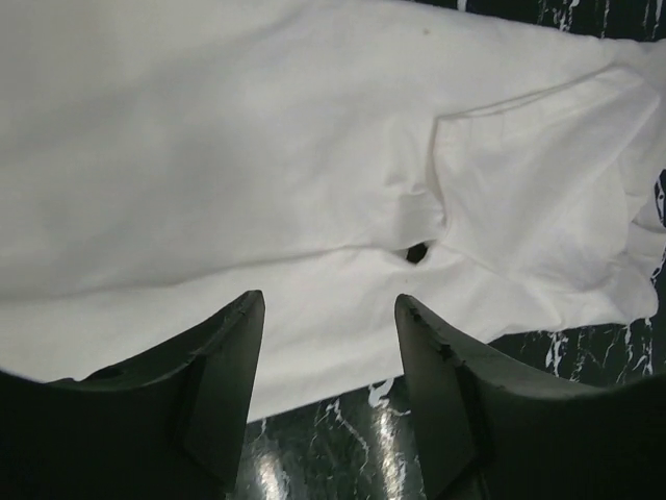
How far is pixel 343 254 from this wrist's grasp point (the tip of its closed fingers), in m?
0.093

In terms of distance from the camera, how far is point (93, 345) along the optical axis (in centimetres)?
19.4

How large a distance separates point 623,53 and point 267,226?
30.4 cm

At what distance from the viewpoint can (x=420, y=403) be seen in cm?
11.6

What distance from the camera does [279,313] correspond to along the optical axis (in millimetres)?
231

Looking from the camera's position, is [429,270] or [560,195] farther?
[560,195]

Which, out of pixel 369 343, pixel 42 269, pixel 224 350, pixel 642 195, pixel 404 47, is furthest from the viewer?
pixel 642 195

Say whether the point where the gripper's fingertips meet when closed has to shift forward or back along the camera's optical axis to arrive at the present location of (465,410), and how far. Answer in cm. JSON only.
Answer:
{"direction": "back", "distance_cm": 7.3}

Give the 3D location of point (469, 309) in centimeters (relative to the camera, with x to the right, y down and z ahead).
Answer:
(9.1, 3.8, 27.2)

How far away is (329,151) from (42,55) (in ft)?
0.441

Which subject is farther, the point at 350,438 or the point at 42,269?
the point at 350,438

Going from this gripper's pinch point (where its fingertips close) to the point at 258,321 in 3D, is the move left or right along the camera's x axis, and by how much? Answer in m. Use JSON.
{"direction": "left", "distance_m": 0.025}

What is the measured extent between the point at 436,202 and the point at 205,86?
15.0cm

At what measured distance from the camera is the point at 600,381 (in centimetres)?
40.0

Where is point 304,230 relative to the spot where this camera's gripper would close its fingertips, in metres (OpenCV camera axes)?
(-0.015, -0.032, 0.080)

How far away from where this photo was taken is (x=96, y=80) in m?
0.174

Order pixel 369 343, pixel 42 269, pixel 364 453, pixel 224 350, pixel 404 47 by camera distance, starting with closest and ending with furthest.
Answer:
pixel 224 350 → pixel 42 269 → pixel 404 47 → pixel 369 343 → pixel 364 453

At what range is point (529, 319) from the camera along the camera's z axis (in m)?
0.282

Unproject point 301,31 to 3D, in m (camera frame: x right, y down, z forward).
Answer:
(-0.017, -0.114, 0.207)

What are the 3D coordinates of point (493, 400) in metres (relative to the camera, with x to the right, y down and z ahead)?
(0.025, 0.023, 0.063)

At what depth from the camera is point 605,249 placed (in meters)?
0.339

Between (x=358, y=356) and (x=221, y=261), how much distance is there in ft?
0.357

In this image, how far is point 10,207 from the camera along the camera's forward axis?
0.170 metres

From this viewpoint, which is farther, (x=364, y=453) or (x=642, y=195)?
(x=642, y=195)

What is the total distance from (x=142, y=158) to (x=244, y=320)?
111 millimetres

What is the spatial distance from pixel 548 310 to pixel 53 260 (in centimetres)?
30.4

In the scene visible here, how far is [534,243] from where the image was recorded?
29.3cm
